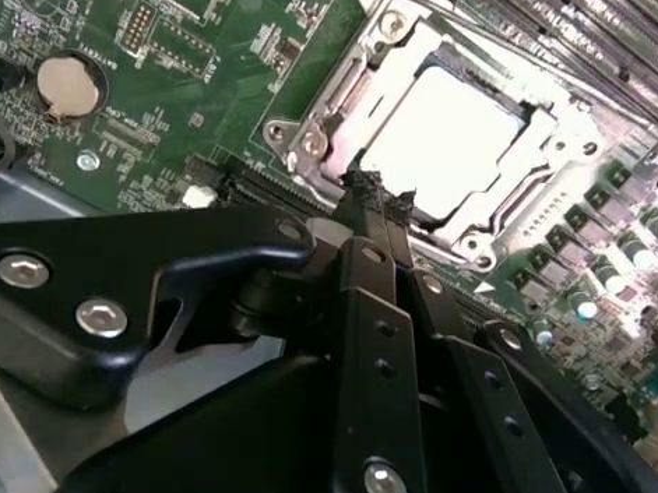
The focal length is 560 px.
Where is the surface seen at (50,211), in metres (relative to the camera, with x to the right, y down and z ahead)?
(-0.100, -0.013, 0.198)

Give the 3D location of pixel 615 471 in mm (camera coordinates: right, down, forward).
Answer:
(46, 36, 88)

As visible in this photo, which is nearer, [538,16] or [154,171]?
[538,16]

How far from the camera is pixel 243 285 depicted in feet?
0.35

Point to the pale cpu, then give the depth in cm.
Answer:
[457, 138], 18.5 cm

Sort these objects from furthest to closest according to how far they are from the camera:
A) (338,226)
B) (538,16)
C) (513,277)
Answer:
(513,277), (538,16), (338,226)

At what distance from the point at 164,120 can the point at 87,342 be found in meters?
0.14

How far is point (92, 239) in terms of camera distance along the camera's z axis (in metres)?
0.09

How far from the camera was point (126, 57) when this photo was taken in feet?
0.60

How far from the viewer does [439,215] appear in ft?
0.65

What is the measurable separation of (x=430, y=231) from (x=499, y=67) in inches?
2.38

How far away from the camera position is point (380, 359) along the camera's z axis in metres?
0.08

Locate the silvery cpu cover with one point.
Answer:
(330, 88)

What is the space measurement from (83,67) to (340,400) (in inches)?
6.07

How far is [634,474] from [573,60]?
0.14 m

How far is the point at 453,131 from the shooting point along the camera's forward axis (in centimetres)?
18.4

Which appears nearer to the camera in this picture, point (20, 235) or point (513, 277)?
point (20, 235)

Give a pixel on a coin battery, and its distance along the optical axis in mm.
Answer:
[69,83], 180 mm

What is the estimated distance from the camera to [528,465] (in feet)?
0.25

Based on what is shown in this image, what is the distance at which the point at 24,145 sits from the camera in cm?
19.7
